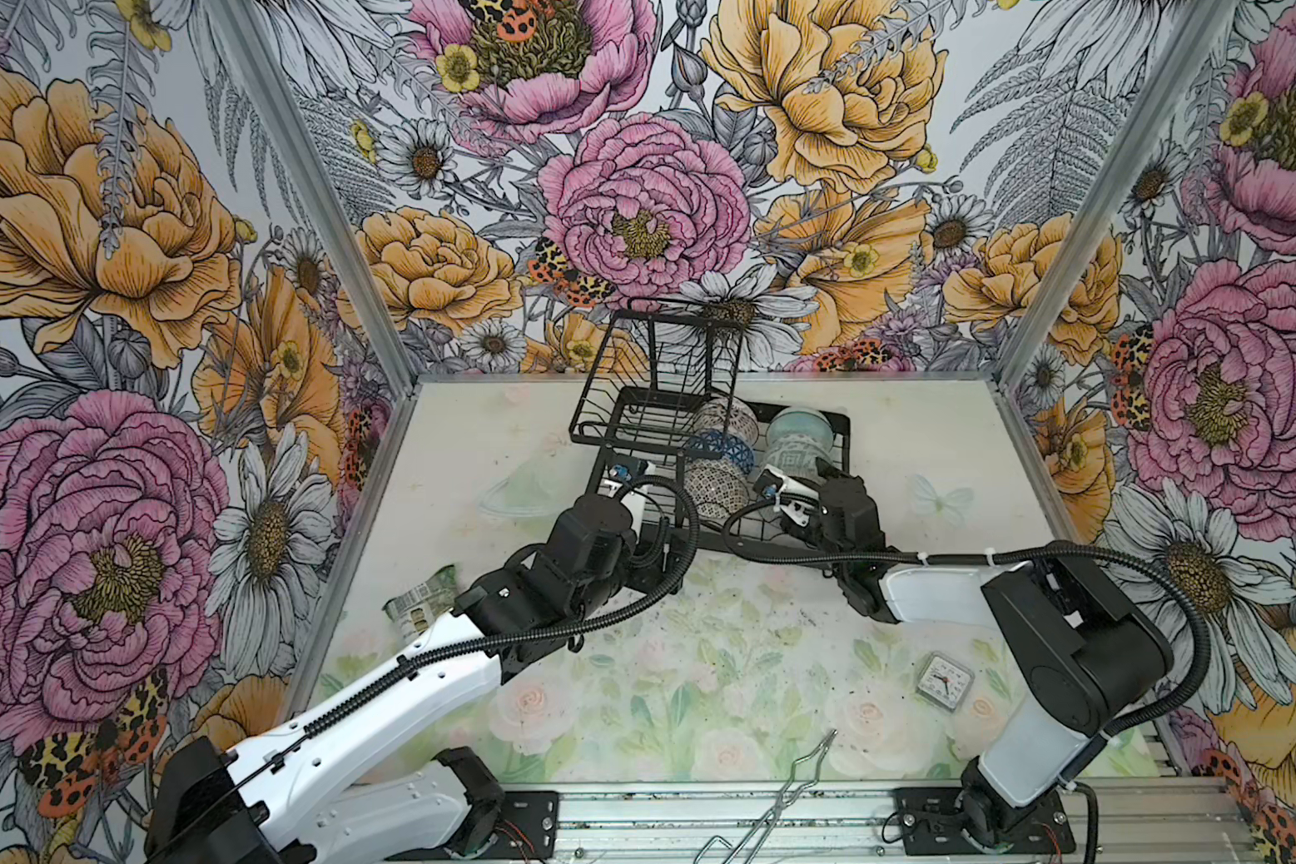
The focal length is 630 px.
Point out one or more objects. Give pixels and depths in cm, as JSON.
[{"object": "blue triangle pattern bowl", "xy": [736, 452], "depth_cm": 107.1}, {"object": "white lattice pattern bowl", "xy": [733, 418], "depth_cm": 111.8}, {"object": "mint green bowl", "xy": [799, 423], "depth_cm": 107.0}, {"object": "metal wire tongs", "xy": [717, 857], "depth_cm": 73.5}, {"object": "aluminium front rail", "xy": [845, 852], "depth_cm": 74.7}]
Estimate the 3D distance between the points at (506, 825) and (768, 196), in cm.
93.7
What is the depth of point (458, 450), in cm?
111.9
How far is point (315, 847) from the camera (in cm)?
47.6
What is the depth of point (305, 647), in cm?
94.3
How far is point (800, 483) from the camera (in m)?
0.855
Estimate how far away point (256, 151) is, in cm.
84.4
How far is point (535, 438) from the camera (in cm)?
114.8
